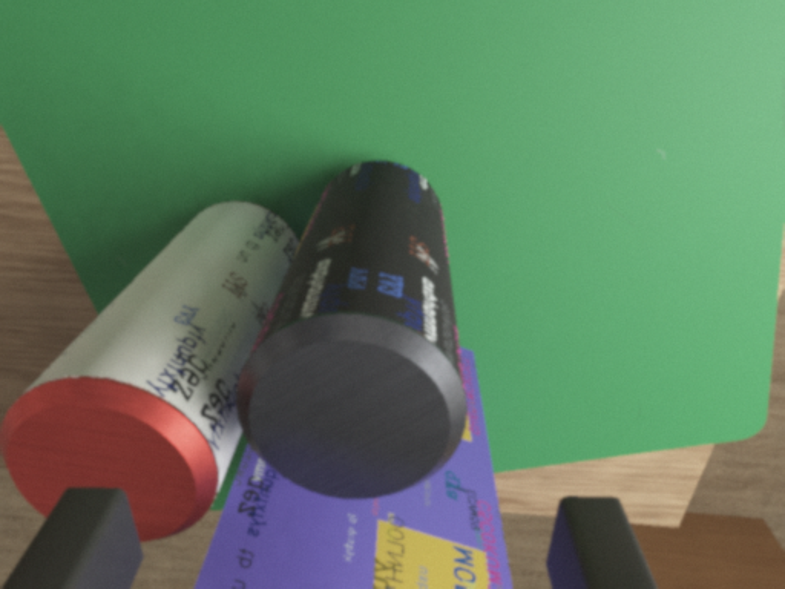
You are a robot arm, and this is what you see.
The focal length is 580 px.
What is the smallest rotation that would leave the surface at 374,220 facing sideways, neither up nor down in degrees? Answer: 0°
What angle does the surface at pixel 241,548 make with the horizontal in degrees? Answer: 90°
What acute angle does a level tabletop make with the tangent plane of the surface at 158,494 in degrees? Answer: 0°
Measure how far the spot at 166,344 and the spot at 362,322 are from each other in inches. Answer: 2.3 in
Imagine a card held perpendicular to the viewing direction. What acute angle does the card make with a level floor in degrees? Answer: 27°
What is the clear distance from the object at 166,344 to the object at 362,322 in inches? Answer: 0.4 in
